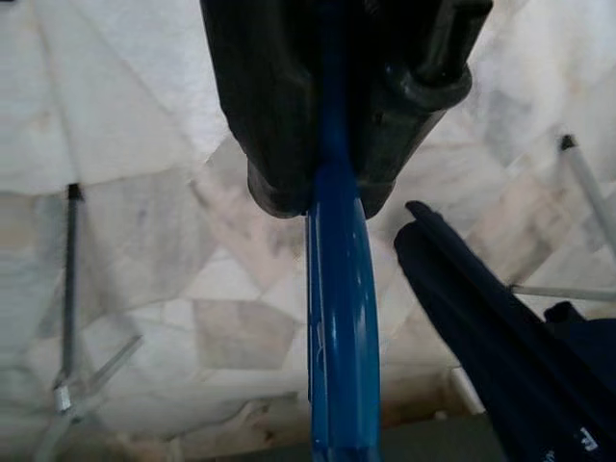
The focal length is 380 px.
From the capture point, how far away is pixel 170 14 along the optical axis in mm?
598

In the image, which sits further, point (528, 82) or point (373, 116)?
point (528, 82)

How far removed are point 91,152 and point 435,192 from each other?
0.696 metres

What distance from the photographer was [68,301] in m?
0.611

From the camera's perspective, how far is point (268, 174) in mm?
73

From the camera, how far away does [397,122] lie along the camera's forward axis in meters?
0.061

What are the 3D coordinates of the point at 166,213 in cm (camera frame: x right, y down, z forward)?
(-28.3, -4.3, 75.9)

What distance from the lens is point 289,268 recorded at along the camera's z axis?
883mm

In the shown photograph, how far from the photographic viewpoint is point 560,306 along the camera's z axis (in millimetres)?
477

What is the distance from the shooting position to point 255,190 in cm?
8.7

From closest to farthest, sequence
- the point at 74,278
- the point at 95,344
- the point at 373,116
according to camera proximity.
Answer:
the point at 373,116 → the point at 74,278 → the point at 95,344

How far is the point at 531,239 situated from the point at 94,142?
3.383 feet

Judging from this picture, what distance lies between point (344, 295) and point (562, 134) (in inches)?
39.68

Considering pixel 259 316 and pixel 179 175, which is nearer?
pixel 179 175

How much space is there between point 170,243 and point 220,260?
110 millimetres

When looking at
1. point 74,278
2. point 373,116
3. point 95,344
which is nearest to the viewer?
point 373,116

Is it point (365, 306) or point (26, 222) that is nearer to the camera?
point (365, 306)

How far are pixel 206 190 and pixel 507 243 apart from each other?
0.763 meters

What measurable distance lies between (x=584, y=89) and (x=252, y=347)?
0.970 meters

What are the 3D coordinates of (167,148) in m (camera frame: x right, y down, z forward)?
(-0.255, -0.156, 0.693)

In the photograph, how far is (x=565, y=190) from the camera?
0.940 m

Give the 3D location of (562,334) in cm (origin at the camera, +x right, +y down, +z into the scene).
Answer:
(29.7, 11.7, 44.5)

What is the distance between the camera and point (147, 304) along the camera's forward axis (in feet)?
2.811
